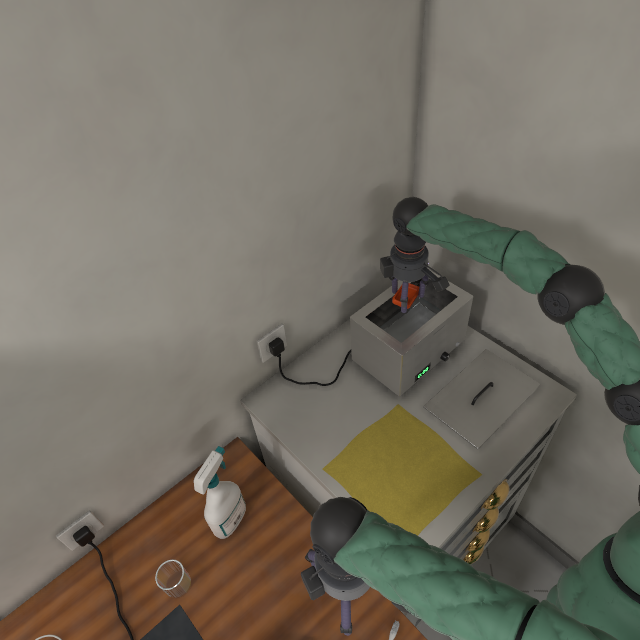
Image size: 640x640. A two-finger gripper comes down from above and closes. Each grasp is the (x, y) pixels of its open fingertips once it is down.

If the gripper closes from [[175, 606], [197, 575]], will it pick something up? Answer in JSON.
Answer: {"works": false, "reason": "slips"}

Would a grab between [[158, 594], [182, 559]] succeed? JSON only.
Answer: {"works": true}

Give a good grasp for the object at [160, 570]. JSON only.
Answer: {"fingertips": [[158, 593], [188, 564]]}

